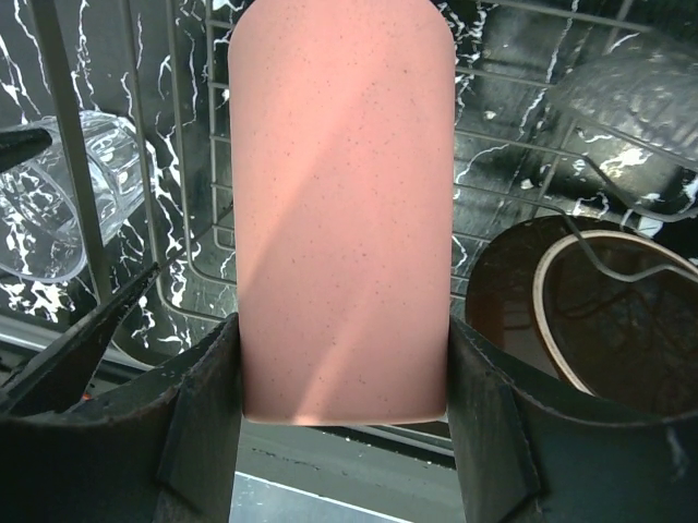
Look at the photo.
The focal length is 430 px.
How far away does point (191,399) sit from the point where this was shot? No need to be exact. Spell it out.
three inches
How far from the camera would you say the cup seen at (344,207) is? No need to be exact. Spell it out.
four inches
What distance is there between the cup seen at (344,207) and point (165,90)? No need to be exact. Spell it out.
eight inches
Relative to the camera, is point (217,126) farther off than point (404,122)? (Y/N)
Y
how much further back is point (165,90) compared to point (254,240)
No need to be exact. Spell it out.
six inches
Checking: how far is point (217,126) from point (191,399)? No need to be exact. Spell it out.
nine inches
